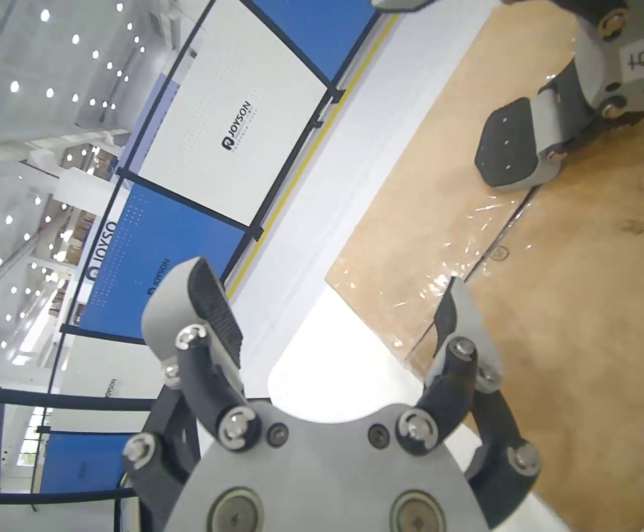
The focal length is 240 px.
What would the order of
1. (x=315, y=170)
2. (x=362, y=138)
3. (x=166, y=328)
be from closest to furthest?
(x=166, y=328), (x=362, y=138), (x=315, y=170)

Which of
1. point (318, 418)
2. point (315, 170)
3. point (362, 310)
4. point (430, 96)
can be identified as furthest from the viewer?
point (315, 170)

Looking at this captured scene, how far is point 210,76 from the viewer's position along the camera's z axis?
167.5 centimetres

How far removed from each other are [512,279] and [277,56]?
241.3 cm

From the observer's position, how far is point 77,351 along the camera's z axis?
1755 millimetres

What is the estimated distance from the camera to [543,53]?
155mm

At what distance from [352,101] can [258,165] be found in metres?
0.969

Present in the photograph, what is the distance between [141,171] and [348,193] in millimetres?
1554

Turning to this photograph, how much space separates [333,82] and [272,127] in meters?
0.700

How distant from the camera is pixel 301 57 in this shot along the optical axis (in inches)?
74.71

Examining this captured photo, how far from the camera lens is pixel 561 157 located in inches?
5.15

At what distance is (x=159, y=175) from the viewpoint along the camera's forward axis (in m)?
1.792

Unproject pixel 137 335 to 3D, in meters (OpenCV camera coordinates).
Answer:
(-1.714, 0.622, 2.070)

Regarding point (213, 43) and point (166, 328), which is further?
point (213, 43)

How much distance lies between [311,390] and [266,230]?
2.090m

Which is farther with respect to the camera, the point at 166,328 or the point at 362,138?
the point at 362,138

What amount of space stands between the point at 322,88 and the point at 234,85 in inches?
30.48

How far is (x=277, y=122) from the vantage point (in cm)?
205.7

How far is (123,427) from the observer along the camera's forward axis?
210.0 centimetres

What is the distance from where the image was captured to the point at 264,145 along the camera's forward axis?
2096 millimetres

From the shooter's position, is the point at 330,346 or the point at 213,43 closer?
the point at 330,346

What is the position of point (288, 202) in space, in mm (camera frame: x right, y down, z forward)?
(-371, -585, 2212)

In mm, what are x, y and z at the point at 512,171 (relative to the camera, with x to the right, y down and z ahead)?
(117, -60, 147)
